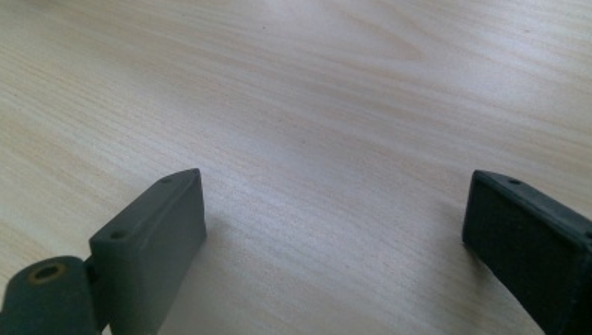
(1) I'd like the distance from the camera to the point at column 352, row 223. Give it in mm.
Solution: 104 millimeters.
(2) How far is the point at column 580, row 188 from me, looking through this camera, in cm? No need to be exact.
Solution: 11 centimeters.
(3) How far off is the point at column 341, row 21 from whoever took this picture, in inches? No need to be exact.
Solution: 6 inches.
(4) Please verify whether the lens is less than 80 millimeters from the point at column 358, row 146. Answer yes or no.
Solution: No.
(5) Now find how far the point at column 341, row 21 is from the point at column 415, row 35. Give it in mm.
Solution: 34 millimeters.
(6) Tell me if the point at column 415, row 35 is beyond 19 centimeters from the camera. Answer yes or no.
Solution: No.
